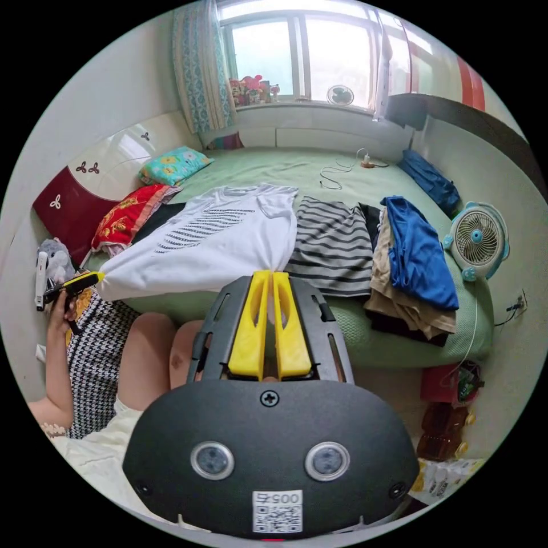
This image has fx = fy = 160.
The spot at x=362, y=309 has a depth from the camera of 33.4 centimetres.
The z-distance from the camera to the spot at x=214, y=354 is 6.2 centimetres.
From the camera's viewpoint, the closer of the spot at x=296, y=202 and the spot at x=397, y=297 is the spot at x=397, y=297.
